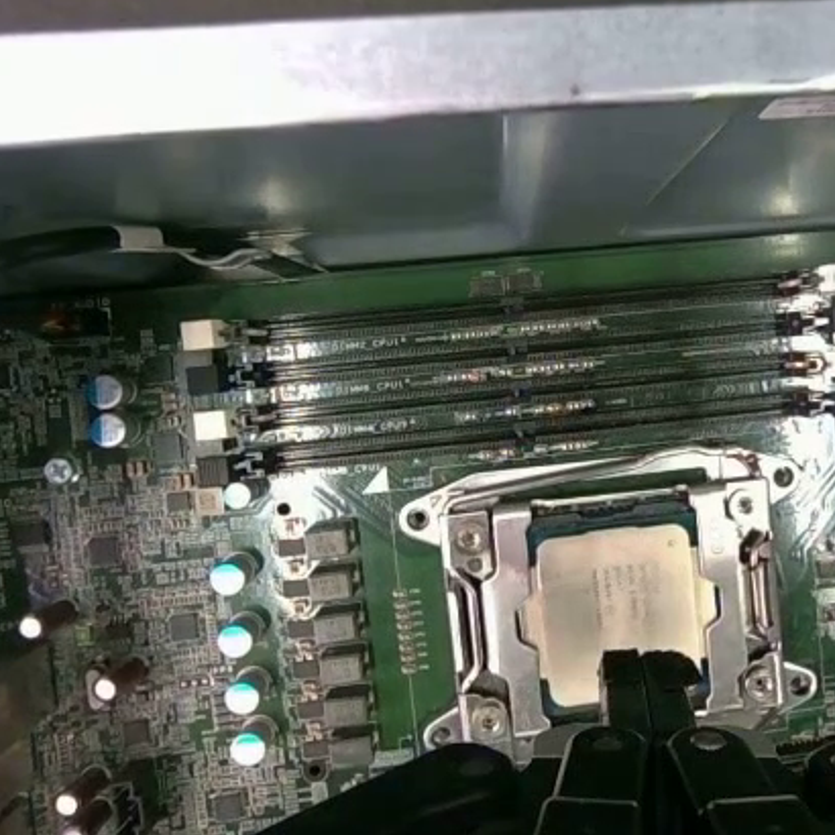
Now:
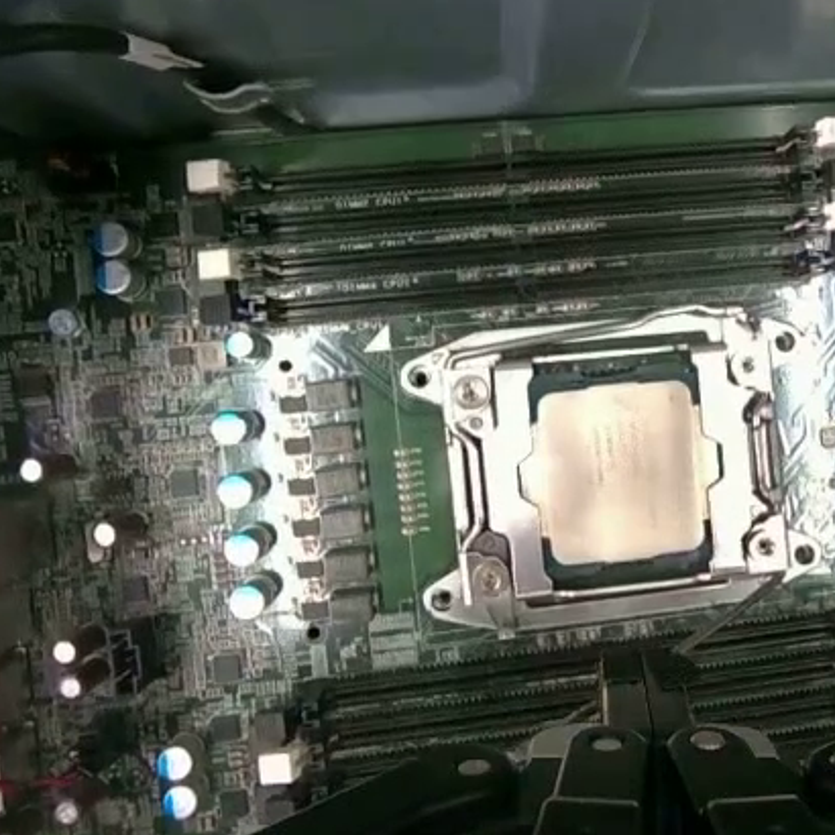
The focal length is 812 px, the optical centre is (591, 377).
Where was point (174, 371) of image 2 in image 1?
[171, 516]
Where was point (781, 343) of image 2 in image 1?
[779, 478]
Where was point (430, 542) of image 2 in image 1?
[430, 680]
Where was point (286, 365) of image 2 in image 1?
[284, 508]
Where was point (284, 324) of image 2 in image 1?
[281, 469]
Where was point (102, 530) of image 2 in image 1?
[102, 685]
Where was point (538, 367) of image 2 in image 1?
[536, 510]
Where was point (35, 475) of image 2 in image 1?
[35, 632]
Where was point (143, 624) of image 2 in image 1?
[145, 767]
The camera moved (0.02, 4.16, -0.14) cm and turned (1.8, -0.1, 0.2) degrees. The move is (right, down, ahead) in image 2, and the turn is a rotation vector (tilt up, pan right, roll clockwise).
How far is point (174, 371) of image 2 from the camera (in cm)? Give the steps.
In image 1: (171, 516)
Lens distortion: small
Corrected for the turn = (171, 516) rotated by (-1.8, 0.1, -0.2) degrees = (171, 544)
Parallax in y = 544 - 371 = 173 px
Pixels from centre = 544 - 377 = 167 px
Depth = (focal length * move down - pixels from centre * move ahead) / parallax = (812 * 4.16 - 167 * (-0.14)) / 173 = (3377.92 - (-23.38)) / 173 = 3401.3 / 173 = 19.7 cm
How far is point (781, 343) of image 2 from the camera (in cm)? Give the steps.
In image 1: (779, 478)
Lens distortion: small
Corrected for the turn = (779, 478) rotated by (-1.8, 0.1, -0.2) degrees = (782, 503)
Parallax in y = 503 - 343 = 160 px
Pixels from centre = 503 - 377 = 126 px
Depth = (focal length * move down - pixels from centre * move ahead) / parallax = (812 * 4.16 - 126 * (-0.14)) / 160 = (3377.92 - (-17.64)) / 160 = 3395.56 / 160 = 21.2 cm
